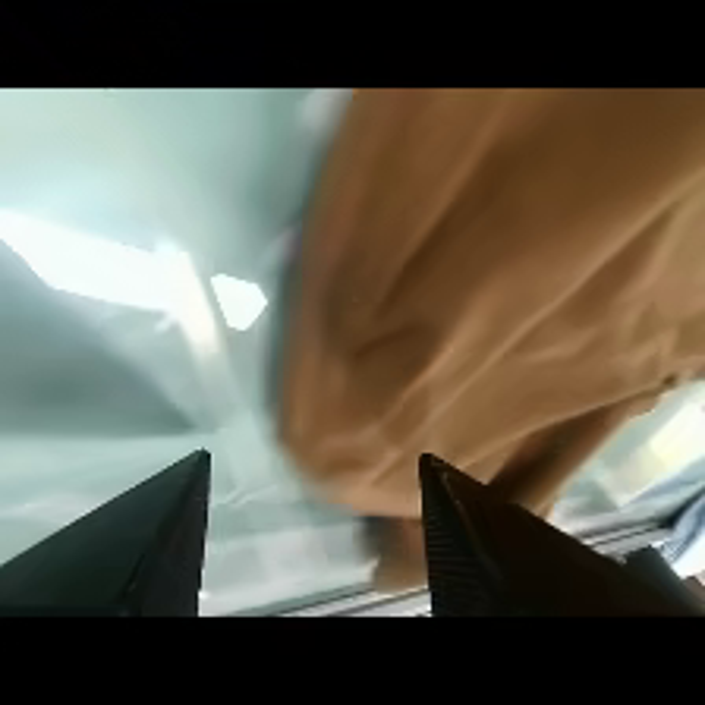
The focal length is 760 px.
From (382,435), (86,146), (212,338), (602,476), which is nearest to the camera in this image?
(86,146)

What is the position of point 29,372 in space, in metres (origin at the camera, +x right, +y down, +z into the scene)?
(-0.056, 0.002, 0.142)

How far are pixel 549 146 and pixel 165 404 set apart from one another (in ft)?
0.353

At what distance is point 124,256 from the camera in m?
0.134

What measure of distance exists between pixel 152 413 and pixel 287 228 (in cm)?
5.4

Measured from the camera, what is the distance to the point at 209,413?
182 mm

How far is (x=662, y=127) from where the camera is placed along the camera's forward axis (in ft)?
0.630

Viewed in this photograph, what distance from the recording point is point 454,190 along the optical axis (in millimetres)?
168

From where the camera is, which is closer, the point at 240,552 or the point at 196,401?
the point at 196,401

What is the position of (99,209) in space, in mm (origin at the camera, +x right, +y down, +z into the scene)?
(-37, -25, 123)

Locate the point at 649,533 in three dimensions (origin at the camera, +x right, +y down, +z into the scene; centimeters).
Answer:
(28.1, 14.8, 66.1)

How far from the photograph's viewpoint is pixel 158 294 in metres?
0.145

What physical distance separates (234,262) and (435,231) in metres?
0.056

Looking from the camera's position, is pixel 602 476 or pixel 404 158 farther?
pixel 602 476

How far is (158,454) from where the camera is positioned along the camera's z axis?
0.184 m

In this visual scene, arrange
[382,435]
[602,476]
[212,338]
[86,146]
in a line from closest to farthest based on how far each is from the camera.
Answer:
1. [86,146]
2. [212,338]
3. [382,435]
4. [602,476]

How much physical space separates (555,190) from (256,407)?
92 millimetres

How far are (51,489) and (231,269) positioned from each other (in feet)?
0.222

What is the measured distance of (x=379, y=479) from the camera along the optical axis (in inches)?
10.14

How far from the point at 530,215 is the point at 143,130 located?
10.5 centimetres

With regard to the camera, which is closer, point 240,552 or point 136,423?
point 136,423

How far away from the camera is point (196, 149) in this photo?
125mm

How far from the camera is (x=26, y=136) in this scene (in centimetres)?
10.8
